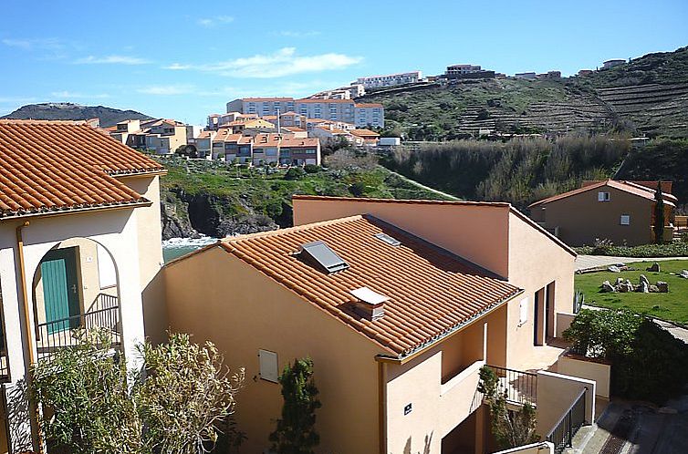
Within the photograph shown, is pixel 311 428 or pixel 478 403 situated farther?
pixel 478 403

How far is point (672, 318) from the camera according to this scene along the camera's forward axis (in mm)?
19453

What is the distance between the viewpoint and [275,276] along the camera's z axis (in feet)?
39.2

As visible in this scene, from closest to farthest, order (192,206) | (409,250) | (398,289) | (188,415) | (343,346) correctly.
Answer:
(188,415)
(343,346)
(398,289)
(409,250)
(192,206)

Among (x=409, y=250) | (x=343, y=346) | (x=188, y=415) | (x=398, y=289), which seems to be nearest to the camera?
(x=188, y=415)

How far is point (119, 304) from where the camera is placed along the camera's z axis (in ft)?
36.4

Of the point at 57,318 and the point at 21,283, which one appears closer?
the point at 21,283

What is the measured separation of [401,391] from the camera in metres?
10.8

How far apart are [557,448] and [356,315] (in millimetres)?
4572

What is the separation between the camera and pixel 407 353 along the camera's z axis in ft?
33.8

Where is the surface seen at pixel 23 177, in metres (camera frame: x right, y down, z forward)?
(-5.86, -0.91, 10.73)

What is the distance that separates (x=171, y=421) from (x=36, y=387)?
2400mm

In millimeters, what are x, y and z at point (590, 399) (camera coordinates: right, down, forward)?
(5064, 3547, 12047)

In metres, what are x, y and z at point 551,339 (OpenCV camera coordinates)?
(6.50, 3.53, 18.38)

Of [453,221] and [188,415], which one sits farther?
[453,221]

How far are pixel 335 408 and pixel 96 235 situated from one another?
548 centimetres

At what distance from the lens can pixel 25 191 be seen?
33.0ft

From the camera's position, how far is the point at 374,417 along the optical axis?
1060 centimetres

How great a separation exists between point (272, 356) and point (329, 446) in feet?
6.97

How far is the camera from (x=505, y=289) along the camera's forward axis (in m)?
14.5

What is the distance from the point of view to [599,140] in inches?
2945

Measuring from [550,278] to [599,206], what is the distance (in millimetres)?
31986

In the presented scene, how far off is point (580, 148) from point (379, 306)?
235 ft
